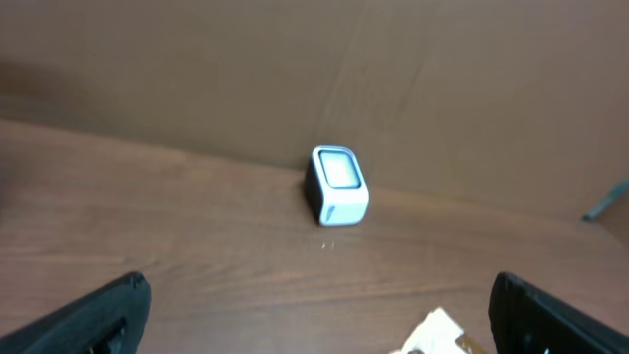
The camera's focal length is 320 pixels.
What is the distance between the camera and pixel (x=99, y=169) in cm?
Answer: 50.5 cm
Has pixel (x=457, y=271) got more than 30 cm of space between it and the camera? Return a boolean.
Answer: true
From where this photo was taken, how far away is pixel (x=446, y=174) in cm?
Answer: 72.8 cm
